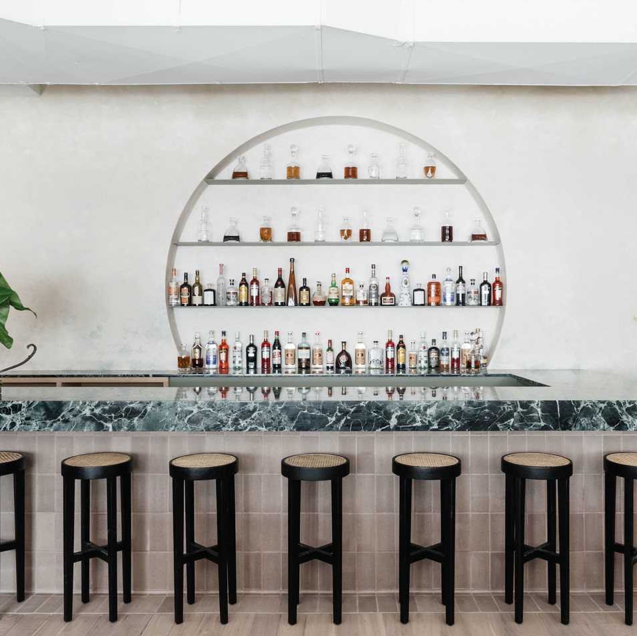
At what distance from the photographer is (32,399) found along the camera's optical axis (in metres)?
2.55

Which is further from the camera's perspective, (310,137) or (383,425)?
(310,137)

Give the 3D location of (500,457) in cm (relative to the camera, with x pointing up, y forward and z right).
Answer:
(-66, 271, 85)

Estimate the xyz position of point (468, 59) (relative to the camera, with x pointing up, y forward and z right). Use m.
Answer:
(1.46, 3.28, 0.85)

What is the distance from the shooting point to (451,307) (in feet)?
14.5

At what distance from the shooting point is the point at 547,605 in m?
2.57

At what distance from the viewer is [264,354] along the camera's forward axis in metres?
4.39

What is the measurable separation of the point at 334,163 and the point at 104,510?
9.65 ft

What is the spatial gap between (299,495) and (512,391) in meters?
1.11

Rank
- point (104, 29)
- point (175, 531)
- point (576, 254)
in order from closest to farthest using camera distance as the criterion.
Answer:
point (175, 531), point (104, 29), point (576, 254)

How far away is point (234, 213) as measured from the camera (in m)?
4.48

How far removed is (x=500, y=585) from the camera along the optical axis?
2705 mm

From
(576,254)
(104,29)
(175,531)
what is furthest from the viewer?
(576,254)

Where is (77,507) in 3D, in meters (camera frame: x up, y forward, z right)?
(-0.90, 2.78, -1.14)

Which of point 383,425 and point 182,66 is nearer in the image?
point 383,425

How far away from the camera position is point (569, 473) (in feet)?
7.87

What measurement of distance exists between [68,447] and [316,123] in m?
2.90

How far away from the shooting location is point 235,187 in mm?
4467

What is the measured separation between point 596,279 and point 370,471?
8.65 ft

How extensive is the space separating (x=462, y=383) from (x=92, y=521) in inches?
97.6

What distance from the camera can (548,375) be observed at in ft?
12.8

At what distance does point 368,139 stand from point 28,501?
3316 mm

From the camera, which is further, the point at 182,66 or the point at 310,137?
the point at 310,137
